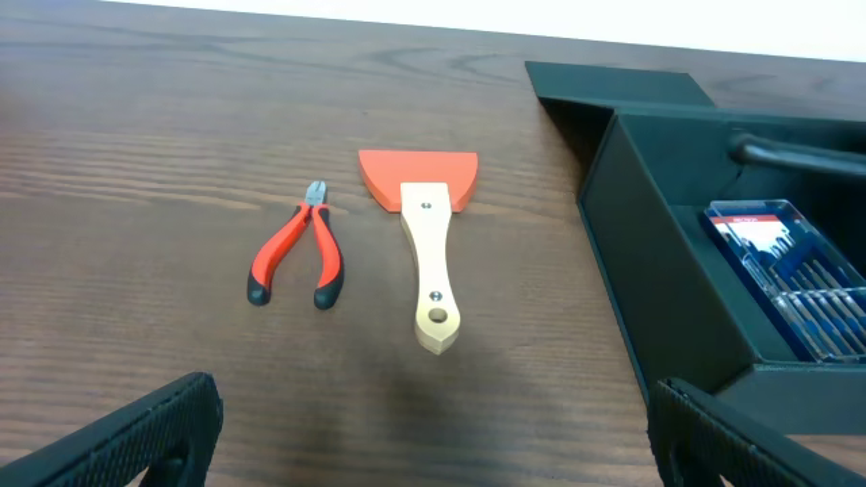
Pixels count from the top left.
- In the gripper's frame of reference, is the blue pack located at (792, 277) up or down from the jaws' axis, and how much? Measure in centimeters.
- Down 7.5 cm
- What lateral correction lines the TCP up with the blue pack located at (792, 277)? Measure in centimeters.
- Right 23.7 cm
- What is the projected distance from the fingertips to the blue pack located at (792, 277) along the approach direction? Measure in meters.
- 0.180 m
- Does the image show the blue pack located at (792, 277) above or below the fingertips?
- Above
